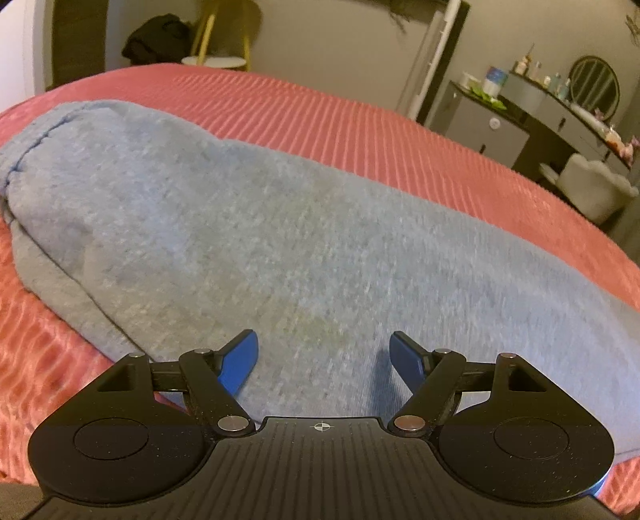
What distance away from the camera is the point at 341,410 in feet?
0.458

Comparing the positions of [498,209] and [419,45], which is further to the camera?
[419,45]

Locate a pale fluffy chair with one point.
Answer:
[591,187]

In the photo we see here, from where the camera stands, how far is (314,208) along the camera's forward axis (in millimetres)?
229

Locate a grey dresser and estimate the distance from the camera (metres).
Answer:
[492, 128], 1.122 metres

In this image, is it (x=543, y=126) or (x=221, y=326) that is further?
(x=543, y=126)

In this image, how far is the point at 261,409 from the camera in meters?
0.131

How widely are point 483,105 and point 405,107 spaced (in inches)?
21.37

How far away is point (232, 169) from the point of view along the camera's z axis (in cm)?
24.4

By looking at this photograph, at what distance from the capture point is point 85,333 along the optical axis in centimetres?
12.5

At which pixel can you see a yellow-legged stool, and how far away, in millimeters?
(216, 60), 1345 millimeters

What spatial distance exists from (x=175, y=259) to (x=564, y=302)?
1.202 feet

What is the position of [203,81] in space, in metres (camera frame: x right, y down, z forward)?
(-0.199, -0.308, 0.408)

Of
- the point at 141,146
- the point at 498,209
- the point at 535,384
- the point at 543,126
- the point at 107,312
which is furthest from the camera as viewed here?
the point at 543,126

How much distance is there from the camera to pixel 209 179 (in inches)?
9.16

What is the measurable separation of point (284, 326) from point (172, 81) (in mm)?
471

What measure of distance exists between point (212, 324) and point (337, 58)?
5.915 ft

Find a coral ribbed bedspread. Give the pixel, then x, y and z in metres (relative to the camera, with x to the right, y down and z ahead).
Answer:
(360, 119), at (0.059, -0.222, 0.422)

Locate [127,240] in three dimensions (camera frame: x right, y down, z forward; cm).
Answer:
(-13.1, -1.6, 17.1)

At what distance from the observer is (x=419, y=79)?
4.524 feet

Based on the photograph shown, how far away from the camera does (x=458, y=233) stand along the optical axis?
25.6 centimetres
